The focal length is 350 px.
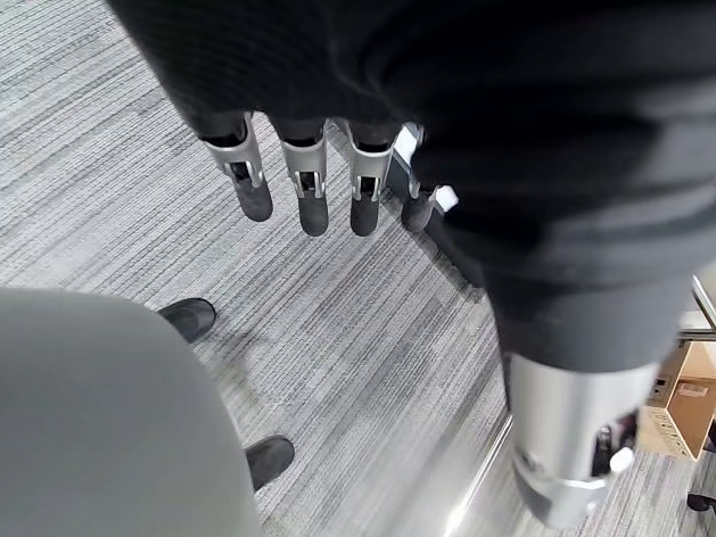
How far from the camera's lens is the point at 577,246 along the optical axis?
2.47 inches

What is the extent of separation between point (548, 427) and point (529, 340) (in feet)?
0.09

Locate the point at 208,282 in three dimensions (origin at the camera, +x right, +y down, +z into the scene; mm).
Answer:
(-227, 22, 548)

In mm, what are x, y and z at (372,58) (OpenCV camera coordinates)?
(3, -38, 68)

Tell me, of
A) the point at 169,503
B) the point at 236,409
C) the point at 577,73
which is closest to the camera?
the point at 577,73

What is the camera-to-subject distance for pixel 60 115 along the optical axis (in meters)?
0.52

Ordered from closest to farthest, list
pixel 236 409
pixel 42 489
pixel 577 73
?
1. pixel 577 73
2. pixel 42 489
3. pixel 236 409

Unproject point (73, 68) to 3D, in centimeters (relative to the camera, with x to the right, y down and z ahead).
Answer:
(-41.3, -28.9, 54.2)

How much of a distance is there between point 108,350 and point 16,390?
34 mm

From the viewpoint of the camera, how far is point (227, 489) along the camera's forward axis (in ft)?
0.53

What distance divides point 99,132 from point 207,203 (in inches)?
6.73

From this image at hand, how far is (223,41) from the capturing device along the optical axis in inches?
3.07

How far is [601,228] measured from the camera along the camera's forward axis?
0.06m

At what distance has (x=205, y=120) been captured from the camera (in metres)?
0.12

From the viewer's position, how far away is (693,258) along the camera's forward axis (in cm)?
6.2

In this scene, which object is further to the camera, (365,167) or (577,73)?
(365,167)

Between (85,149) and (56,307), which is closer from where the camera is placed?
(56,307)

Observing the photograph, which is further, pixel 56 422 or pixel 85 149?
pixel 85 149

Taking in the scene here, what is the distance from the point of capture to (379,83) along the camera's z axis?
0.07 m

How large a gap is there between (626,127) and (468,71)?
0.03m

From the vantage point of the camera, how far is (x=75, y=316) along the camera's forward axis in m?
0.16

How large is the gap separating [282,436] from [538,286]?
1.830ft
